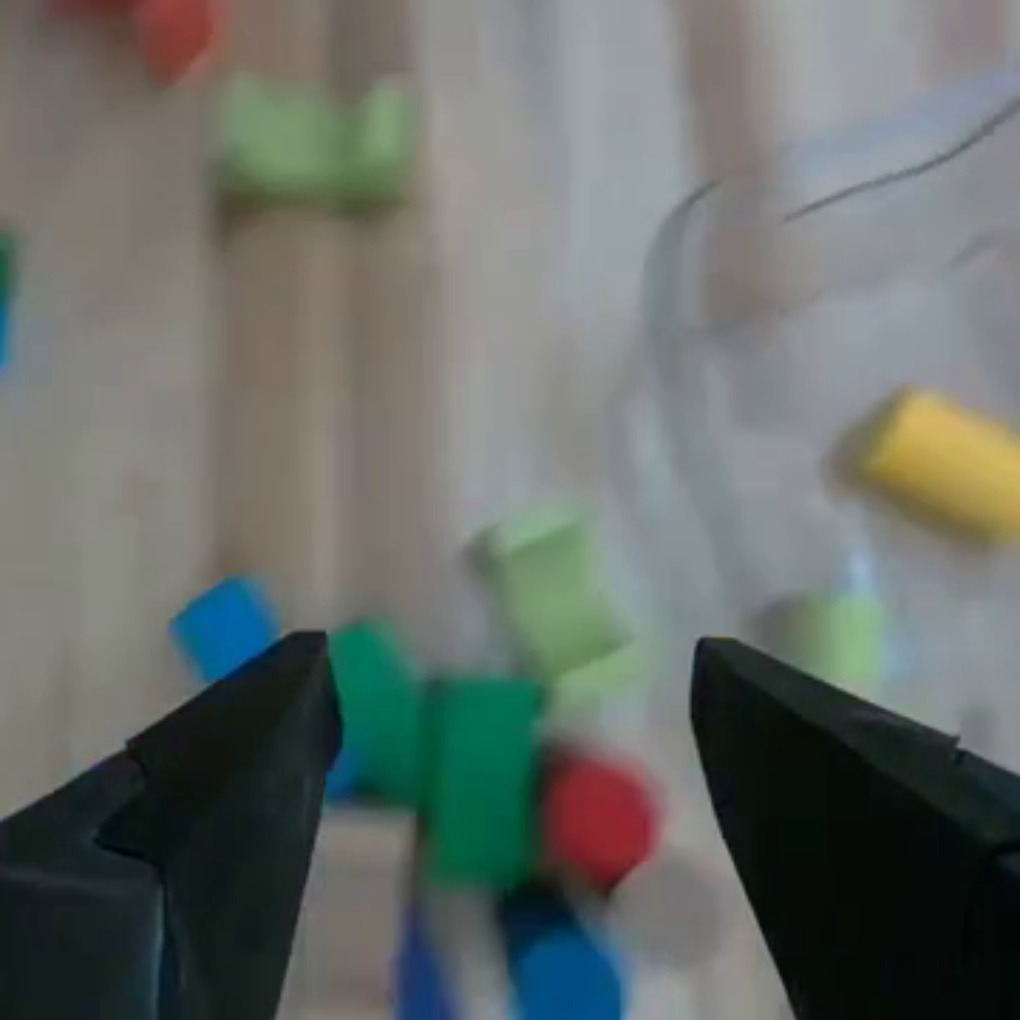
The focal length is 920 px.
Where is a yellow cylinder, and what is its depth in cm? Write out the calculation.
Location: (947, 463)
Edges: (950, 522), (999, 423)
Apparent size = sqrt((999 - 950)**2 + (522 - 423)**2) = 110 px
Real size ~ 3.5 cm
Distance = focal length * real size / apparent size = 920 * 3.5 / 110 = 29.3 cm
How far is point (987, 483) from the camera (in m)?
0.29
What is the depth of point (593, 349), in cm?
32.7
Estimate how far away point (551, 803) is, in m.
0.25
